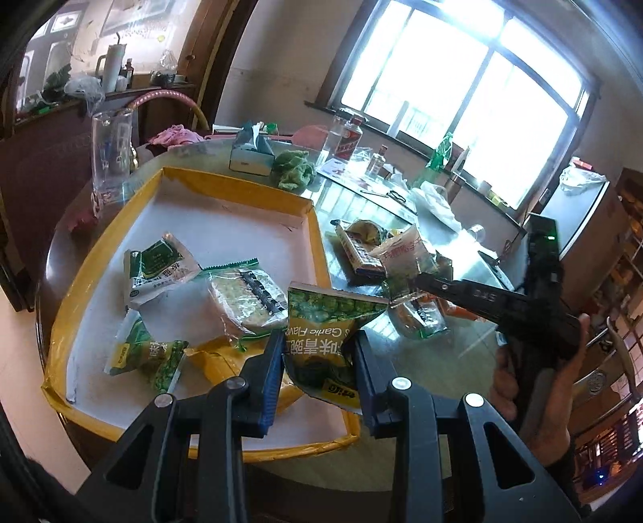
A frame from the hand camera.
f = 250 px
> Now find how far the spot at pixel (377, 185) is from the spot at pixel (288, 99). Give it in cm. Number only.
130
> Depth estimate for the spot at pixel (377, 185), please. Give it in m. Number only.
0.74
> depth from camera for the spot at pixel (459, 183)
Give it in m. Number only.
0.82
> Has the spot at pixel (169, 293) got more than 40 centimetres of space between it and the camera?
no
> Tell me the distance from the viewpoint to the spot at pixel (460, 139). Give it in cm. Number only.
139
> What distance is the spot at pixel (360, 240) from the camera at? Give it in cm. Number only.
38
